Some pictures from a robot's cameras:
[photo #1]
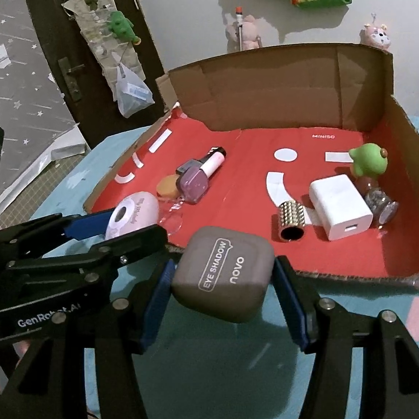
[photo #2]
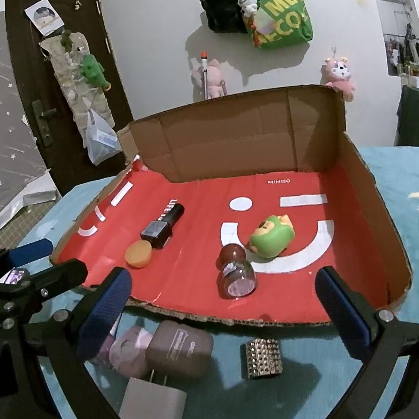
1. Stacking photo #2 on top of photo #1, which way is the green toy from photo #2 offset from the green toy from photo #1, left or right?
Left.
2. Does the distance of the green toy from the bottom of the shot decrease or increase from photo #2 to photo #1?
Increase.
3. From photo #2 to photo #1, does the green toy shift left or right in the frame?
Right.
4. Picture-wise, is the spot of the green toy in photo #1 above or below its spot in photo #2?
Above.
